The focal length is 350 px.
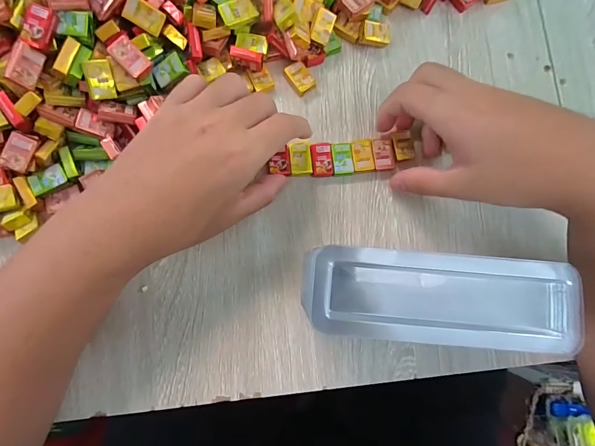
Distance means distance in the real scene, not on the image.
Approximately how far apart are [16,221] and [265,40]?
0.764 ft

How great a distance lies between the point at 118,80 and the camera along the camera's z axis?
248 millimetres

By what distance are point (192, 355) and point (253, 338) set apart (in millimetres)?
47

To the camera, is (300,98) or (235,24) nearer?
(235,24)

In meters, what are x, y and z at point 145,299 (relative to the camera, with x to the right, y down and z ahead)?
(-0.117, 0.059, 0.263)

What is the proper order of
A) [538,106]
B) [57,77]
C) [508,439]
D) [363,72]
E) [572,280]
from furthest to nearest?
[508,439] → [363,72] → [57,77] → [538,106] → [572,280]

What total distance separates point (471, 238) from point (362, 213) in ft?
0.299

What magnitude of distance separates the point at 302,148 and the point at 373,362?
17.6 centimetres

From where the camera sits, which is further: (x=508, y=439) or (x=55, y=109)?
(x=508, y=439)

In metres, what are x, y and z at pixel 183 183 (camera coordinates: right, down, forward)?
(-0.066, -0.023, 0.198)

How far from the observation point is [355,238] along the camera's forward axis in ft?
0.922

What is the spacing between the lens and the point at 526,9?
319mm

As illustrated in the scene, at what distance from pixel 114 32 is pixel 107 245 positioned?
6.35 inches

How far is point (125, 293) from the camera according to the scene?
26.3cm

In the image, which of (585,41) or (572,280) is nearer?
(572,280)

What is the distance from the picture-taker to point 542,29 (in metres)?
0.320

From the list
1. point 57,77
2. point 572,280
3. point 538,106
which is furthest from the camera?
point 57,77

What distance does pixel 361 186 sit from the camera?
11.32 inches

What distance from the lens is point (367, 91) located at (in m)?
0.298

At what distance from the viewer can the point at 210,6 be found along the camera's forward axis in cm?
26.2

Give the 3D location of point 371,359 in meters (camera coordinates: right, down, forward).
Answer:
(0.056, 0.105, 0.270)

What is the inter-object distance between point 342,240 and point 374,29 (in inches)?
7.06

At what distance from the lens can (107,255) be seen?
0.623ft
